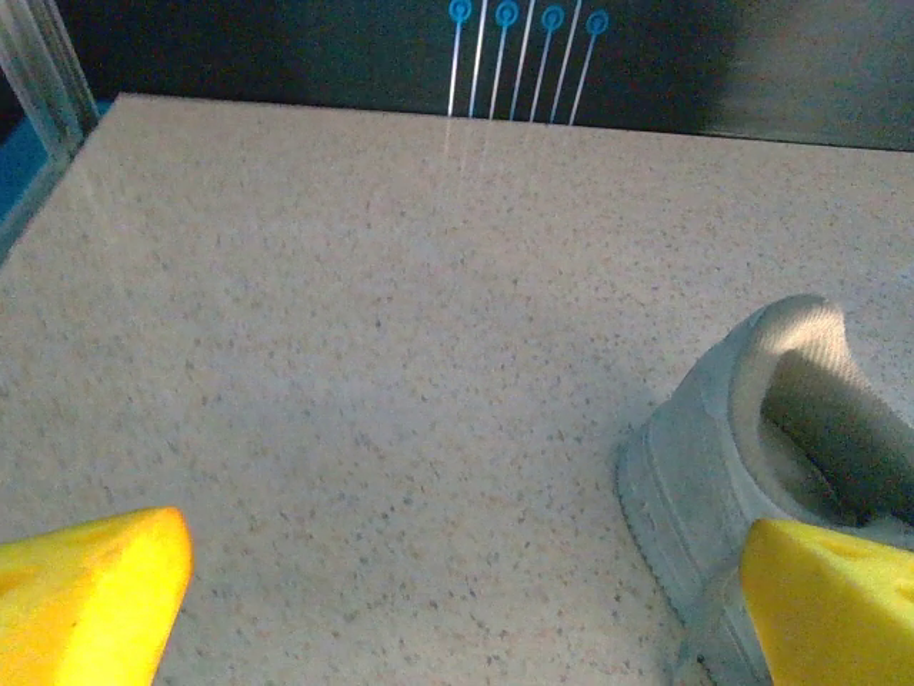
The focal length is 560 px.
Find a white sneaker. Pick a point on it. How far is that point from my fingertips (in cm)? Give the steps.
Where the fingertips would meet: at (464, 546), depth ≈ 9.3 cm
White sneaker: at (776, 429), depth ≈ 24.1 cm
Forward = object depth - fingertip depth = 24.1 - 9.3 = 14.8 cm
Right of the fingertips ≈ 13.8 cm
Down from the fingertips ≈ 0.4 cm
Distance = sqrt(forward^2 + right^2 + down^2) = sqrt(14.8^2 + 13.8^2 + 0.4^2) = 20.2 cm
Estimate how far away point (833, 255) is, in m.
0.419
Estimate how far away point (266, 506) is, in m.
0.249
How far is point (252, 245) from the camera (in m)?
0.357
